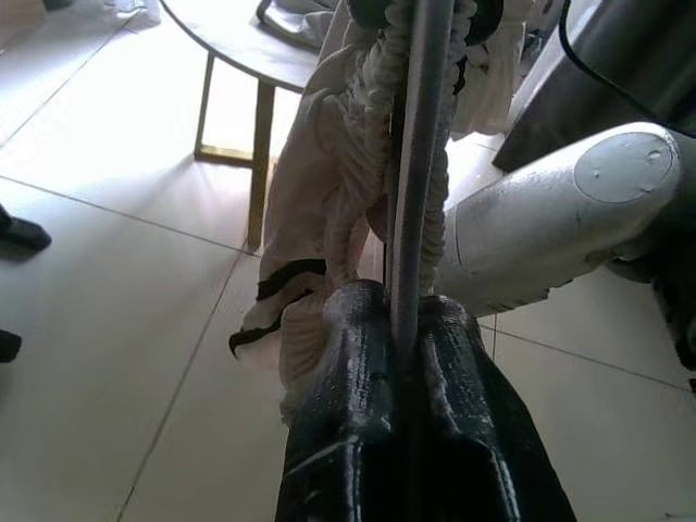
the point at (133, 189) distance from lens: 97.1 centimeters
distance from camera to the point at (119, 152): 100.8 centimeters
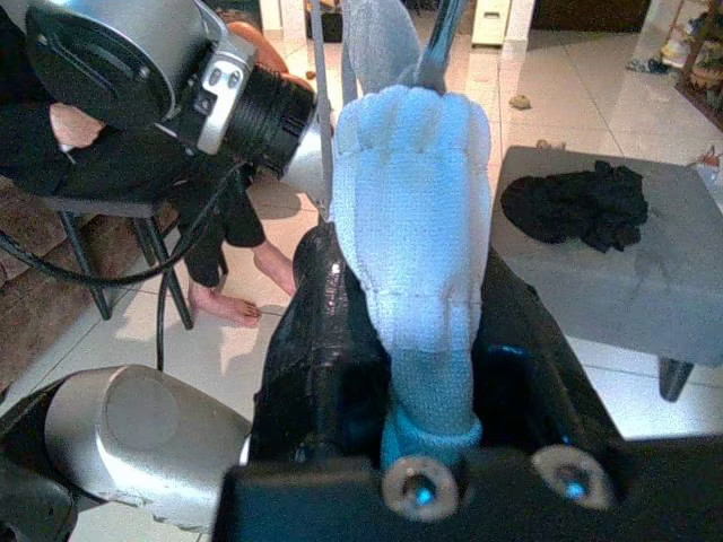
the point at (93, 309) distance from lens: 117.1 centimeters
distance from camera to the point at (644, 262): 86.6 centimeters
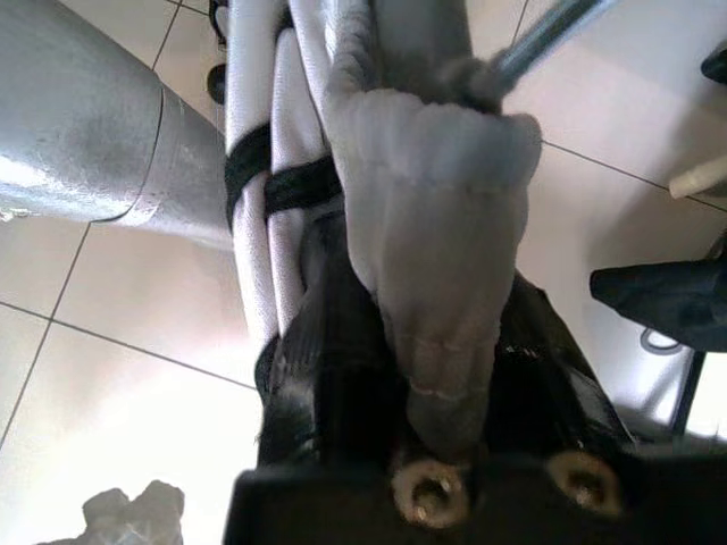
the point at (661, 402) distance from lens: 76.9 centimeters
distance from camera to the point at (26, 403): 74.5 centimeters
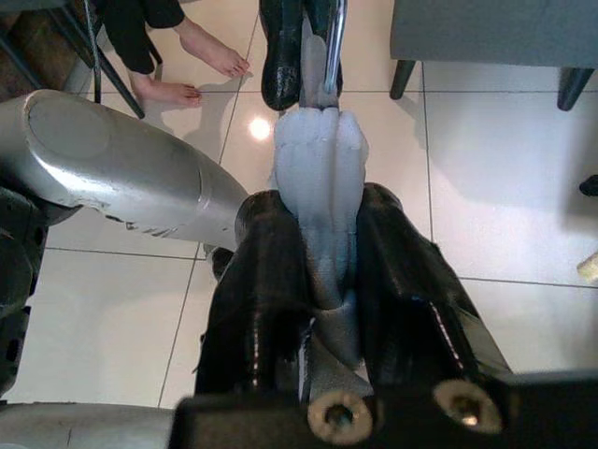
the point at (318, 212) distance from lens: 7.6 centimeters
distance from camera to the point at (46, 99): 26.2 centimeters
